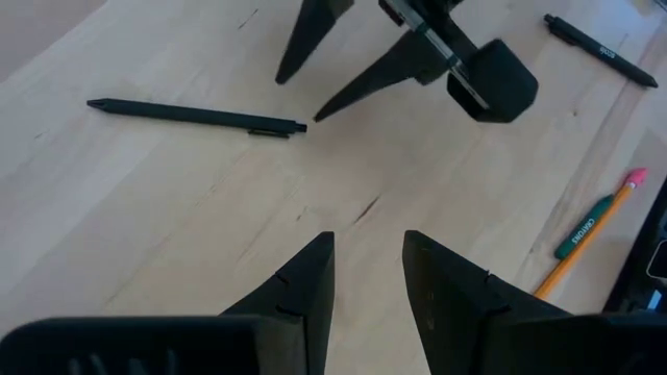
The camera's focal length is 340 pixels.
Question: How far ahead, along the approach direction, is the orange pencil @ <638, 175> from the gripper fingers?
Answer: 0.218 meters

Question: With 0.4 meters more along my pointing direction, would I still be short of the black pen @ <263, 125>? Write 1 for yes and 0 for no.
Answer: 0

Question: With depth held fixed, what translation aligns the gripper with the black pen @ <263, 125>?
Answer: left by 0.064 meters, then up by 0.016 meters

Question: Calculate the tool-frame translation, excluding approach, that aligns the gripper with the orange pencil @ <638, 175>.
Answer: right by 0.286 meters, then down by 0.043 meters

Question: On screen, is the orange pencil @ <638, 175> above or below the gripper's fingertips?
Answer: above

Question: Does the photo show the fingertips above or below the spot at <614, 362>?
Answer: above

